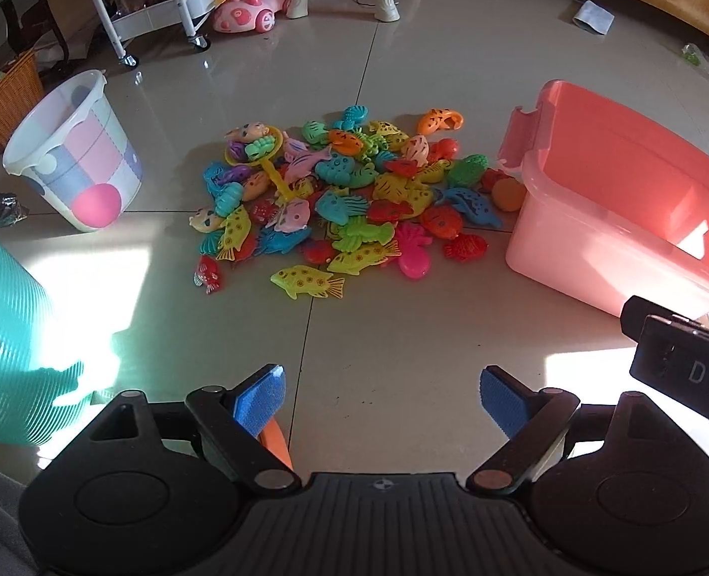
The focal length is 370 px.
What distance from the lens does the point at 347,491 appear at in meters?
0.058

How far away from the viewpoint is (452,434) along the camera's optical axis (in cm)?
32.4

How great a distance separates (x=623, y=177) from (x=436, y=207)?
240mm

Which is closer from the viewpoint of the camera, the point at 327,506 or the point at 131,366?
the point at 327,506

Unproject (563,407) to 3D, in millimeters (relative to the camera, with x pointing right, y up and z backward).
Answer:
(53, -31, -82)

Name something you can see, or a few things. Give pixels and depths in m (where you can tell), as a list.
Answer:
- pastel bucket [76, 148]: 0.347 m
- pink bin [622, 228]: 0.225 m
- yellow spotted fish [309, 282]: 0.384 m
- teal ribbed bin [10, 348]

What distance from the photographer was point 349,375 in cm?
35.6

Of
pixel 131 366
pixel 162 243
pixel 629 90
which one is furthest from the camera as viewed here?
pixel 629 90

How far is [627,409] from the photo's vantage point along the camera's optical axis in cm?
7.4

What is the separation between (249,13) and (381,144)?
50.8 cm

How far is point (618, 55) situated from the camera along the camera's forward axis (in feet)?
2.008

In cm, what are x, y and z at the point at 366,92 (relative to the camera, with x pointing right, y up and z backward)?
(1.4, 31.4, -54.0)

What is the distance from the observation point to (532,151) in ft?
0.856

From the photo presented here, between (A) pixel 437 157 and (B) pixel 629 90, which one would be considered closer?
(A) pixel 437 157

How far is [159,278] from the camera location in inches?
16.57

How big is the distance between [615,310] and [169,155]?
65.7 cm

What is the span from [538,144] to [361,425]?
0.983 feet

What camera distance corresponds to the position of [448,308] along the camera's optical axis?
37.7 cm
